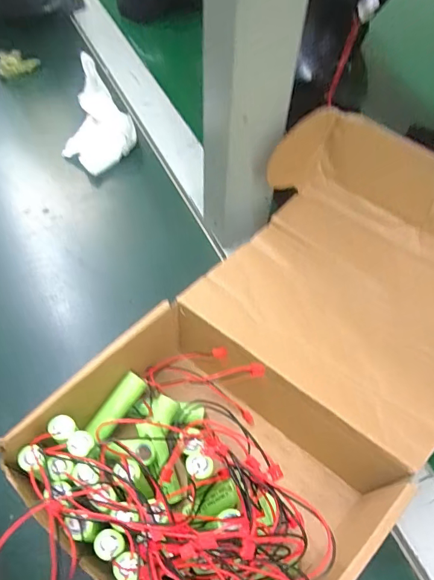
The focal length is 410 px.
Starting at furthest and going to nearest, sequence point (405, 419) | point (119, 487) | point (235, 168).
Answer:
point (235, 168), point (405, 419), point (119, 487)

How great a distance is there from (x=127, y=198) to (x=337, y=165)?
17.8 cm

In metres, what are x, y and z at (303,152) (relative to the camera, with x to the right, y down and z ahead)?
(0.051, -0.074, 0.298)

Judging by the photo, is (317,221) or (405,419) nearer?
(405,419)

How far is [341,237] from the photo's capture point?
0.293 metres

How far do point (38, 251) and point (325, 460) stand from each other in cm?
29.2

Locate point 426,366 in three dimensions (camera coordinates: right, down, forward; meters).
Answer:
(0.114, 0.048, 0.232)

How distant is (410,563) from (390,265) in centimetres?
17.9

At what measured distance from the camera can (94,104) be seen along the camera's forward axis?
423 mm

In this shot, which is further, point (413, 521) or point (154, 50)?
point (154, 50)

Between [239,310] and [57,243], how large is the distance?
203 mm

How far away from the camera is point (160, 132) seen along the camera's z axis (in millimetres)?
454

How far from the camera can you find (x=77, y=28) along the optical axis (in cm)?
56.6

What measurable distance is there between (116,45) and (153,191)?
0.803 ft

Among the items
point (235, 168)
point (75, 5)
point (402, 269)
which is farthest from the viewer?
point (75, 5)

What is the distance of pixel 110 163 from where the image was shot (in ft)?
1.361

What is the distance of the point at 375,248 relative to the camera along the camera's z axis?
288 mm

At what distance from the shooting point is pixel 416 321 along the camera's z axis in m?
0.257

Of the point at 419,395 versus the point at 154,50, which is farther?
the point at 154,50

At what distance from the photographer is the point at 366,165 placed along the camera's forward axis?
297 millimetres

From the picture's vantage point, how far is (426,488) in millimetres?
234

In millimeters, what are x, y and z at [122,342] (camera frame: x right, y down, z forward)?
(-55, 35, 231)
